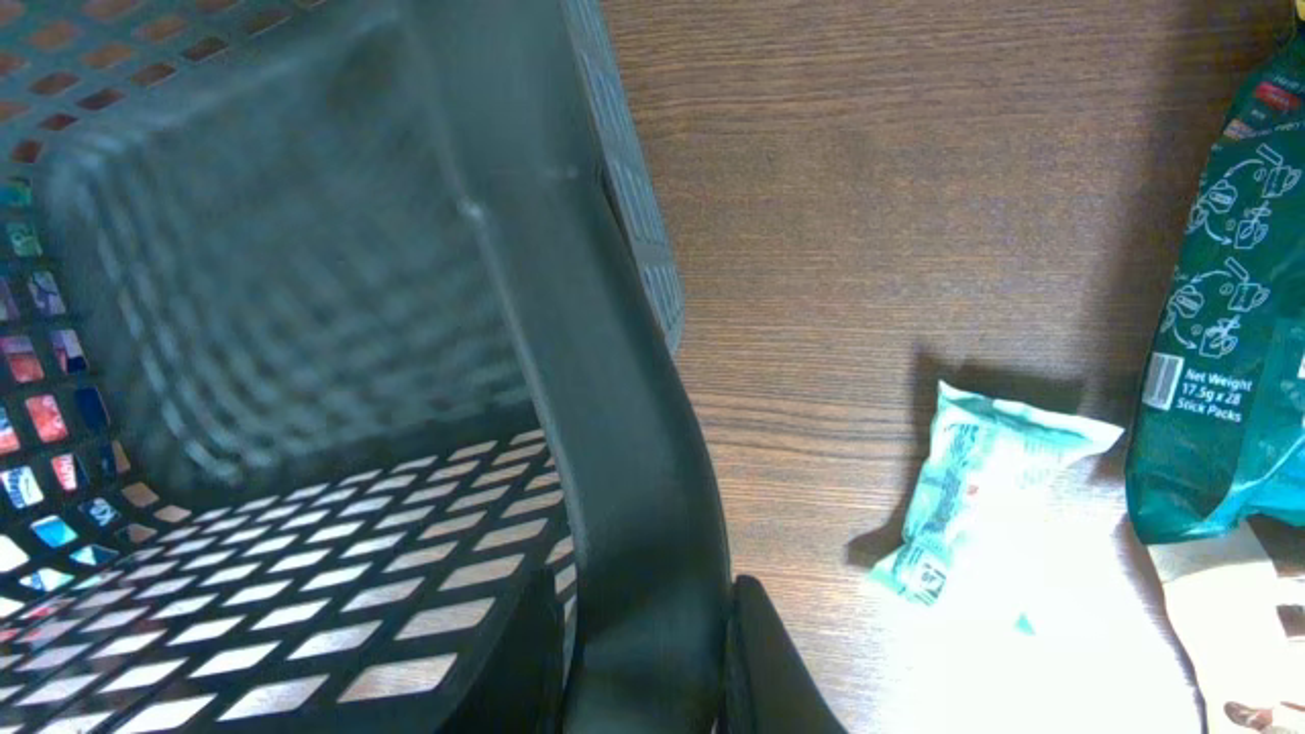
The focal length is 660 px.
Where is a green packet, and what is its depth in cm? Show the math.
Position in the image: (1004, 445)
Opposite edges: (960, 603), (1031, 406)
Apparent span = √((1031 − 960)² + (603 − 406)²) = 209 px
Actual span ≈ 10.5 cm
Distance from the camera = focal length × actual span / apparent span = 660 × 10.5 / 209 = 33.2 cm
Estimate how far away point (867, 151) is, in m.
0.32
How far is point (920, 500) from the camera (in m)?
0.34
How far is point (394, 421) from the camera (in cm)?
37.6
